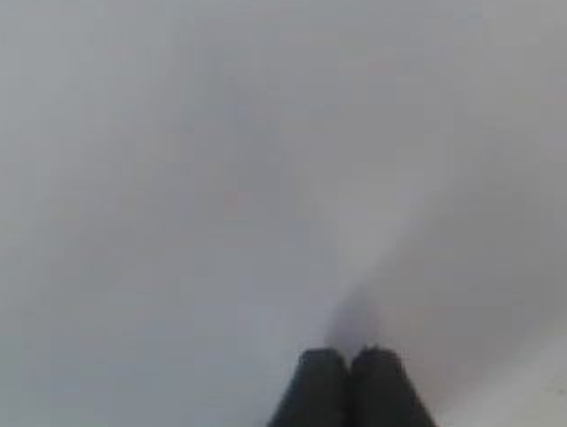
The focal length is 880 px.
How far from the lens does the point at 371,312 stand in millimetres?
130

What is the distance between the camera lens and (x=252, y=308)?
0.124 m

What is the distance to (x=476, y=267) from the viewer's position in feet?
0.439

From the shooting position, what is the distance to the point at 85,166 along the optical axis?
11.6cm

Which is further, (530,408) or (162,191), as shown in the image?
(530,408)

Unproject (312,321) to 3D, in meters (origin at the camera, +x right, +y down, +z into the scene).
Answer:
(0.004, 0.015, 0.127)

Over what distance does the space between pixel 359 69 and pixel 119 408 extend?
0.057m

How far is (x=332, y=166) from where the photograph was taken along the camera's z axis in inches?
4.93

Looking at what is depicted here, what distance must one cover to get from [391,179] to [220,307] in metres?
0.031

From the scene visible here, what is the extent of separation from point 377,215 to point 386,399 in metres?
0.035

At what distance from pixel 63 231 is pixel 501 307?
66 millimetres

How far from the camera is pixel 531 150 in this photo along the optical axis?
135mm

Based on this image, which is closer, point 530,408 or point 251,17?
point 251,17

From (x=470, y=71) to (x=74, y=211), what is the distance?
2.37 inches

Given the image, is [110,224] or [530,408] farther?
[530,408]

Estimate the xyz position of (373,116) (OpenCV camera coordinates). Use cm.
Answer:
(1.3, -1.4, 12.6)

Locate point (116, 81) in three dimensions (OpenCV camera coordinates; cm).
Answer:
(-2.2, -1.7, 11.5)

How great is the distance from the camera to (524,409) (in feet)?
0.457

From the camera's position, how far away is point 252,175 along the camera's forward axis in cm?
12.2

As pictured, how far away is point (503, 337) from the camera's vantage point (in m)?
0.137
